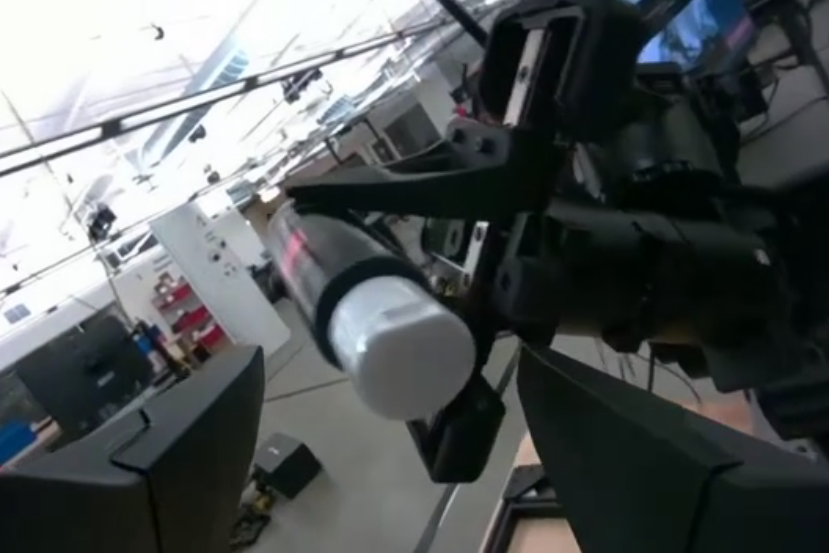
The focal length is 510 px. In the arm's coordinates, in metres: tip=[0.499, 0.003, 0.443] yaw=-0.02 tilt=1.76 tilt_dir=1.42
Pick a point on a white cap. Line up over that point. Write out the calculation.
White cap: pixel (402, 343)
Going straight down, the gripper lands at: (393, 363)
Gap right in the image ~ 0.005 m
Gap up in the image ~ -0.012 m (measured parallel to the ground, though from here the point appears above the landing spot)
Image right, in the arm's axes = (cos(yaw), sin(yaw)) = (cos(-0.02), sin(-0.02)) = (1.000, -0.020)
Image up, in the arm's axes = (-sin(yaw), cos(yaw)) = (0.020, 1.000)
Move = gap right * image right + gap up * image up = 0.005 * (1.000, -0.020) + (-0.012) * (0.020, 1.000) = (0.005, -0.012) m
Goal = tip + move = (0.499, 0.003) + (0.005, -0.012) = (0.504, -0.009) m
Length of the move = sqrt(0.005**2 + (-0.012)**2) = 0.013 m
Lined up to begin with (within 0.02 m)? 0.013 < 0.02, so yes
